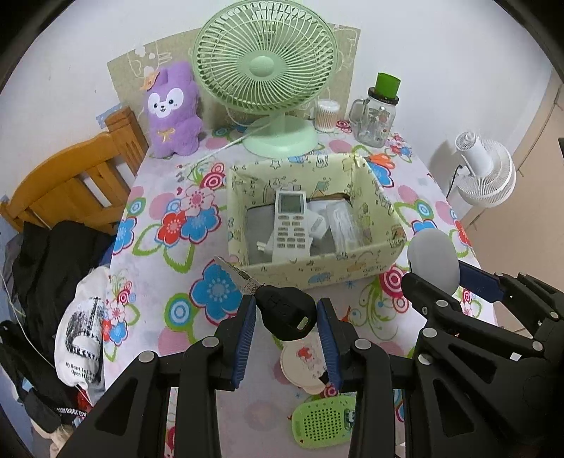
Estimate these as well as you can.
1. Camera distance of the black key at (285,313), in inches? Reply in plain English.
Seen from the camera, the black key at (285,313) lies at a depth of 4.7 inches.
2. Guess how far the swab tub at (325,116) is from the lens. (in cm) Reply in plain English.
The swab tub at (325,116) appears at a camera distance of 44.5 centimeters.
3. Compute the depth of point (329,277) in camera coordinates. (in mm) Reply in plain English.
Point (329,277) appears at a camera distance of 254 millimeters.
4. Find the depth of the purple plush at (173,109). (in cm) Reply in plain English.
The purple plush at (173,109) is at a depth of 34.4 centimeters.
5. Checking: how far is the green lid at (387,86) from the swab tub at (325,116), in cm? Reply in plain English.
The distance of the green lid at (387,86) from the swab tub at (325,116) is about 17.2 centimeters.
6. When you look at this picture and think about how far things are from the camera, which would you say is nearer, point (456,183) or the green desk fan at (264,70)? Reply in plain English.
Of point (456,183) and the green desk fan at (264,70), the lower depth value goes to the green desk fan at (264,70).
